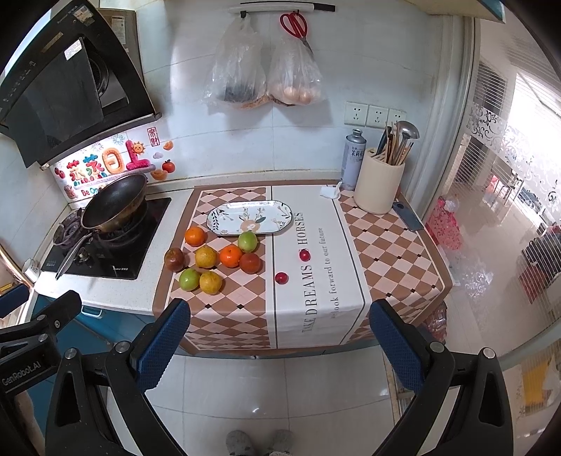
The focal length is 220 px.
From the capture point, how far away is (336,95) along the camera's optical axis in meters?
0.629

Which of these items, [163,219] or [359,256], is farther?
[163,219]

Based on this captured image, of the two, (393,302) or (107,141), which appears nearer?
(393,302)

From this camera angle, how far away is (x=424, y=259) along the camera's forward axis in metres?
0.594

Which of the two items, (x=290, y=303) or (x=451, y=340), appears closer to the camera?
(x=290, y=303)

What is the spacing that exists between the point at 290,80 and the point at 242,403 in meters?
1.443

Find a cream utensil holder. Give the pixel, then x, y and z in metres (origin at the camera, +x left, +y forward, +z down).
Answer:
(378, 189), at (-0.337, 0.669, -0.164)

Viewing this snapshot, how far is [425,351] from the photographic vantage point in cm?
6.1

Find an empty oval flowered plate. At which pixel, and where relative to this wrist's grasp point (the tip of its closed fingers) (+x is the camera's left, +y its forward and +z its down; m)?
(250, 218), offset (0.098, 0.595, -0.105)

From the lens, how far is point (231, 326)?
53.7 cm

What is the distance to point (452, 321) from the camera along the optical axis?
863mm

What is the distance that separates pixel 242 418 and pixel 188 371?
1.378ft

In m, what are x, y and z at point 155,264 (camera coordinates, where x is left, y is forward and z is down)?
(0.389, 0.602, 0.083)

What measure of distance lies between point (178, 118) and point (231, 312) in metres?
0.697

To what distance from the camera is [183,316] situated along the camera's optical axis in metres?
0.100

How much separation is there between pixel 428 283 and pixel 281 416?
0.988m

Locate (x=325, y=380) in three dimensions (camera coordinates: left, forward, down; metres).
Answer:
(-0.263, 1.004, 0.796)

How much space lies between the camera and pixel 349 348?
1.120 meters

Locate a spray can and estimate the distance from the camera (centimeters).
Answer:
[353,160], 74.3 centimeters

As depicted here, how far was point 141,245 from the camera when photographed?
65.4 centimetres
